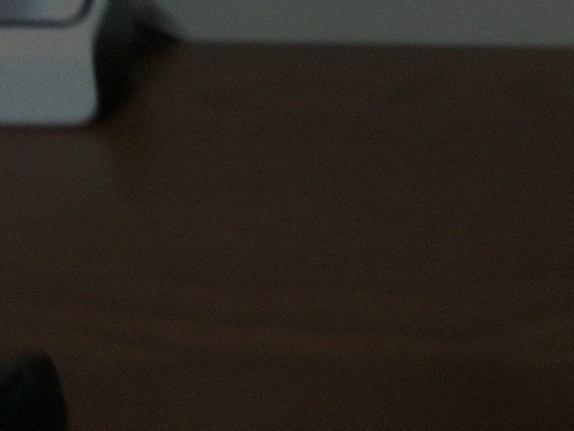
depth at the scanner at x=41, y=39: 49.1 cm
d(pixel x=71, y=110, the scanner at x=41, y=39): 4.8 cm
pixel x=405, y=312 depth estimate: 34.8 cm
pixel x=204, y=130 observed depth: 50.6 cm
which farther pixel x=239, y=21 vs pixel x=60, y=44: pixel x=239, y=21
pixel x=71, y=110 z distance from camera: 50.9 cm
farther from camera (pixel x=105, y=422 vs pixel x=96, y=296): pixel x=96, y=296
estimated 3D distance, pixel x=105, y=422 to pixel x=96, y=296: 7.9 cm
